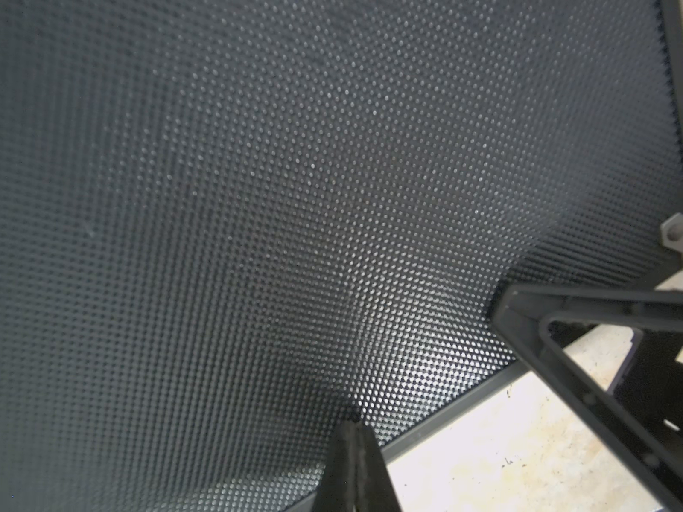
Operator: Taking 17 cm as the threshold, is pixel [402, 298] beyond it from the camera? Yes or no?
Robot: no
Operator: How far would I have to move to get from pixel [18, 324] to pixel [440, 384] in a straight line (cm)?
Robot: 13.0
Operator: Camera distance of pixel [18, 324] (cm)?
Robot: 7.7
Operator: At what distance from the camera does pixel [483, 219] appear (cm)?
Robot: 8.9
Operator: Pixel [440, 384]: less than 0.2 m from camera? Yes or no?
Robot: yes
